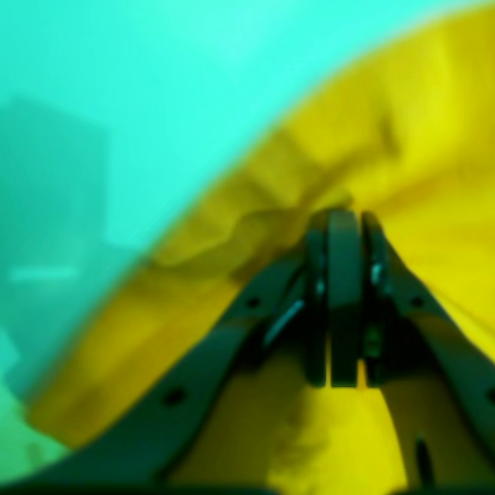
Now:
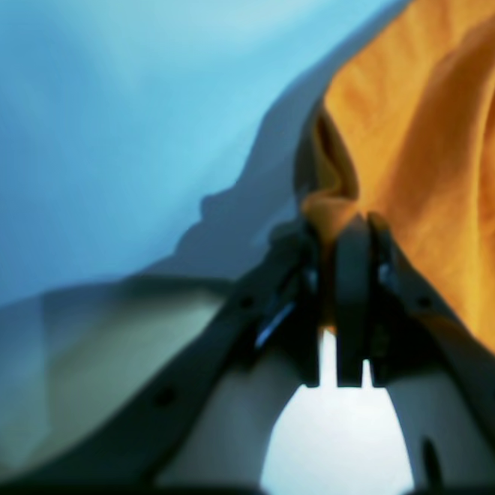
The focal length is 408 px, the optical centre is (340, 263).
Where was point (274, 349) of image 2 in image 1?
on the gripper
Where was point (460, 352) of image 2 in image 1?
on the gripper
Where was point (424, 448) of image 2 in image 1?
on the gripper
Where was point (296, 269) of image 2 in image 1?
on the gripper
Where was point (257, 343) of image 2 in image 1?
on the gripper
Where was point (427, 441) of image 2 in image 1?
on the gripper
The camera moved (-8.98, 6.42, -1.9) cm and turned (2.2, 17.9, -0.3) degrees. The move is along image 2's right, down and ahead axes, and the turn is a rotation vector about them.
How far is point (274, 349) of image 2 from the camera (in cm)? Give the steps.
In image 1: it moves with the camera, so can't triangulate
Depth ≈ 8.3 cm
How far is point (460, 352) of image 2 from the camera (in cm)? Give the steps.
In image 1: it moves with the camera, so can't triangulate
Depth ≈ 7.0 cm
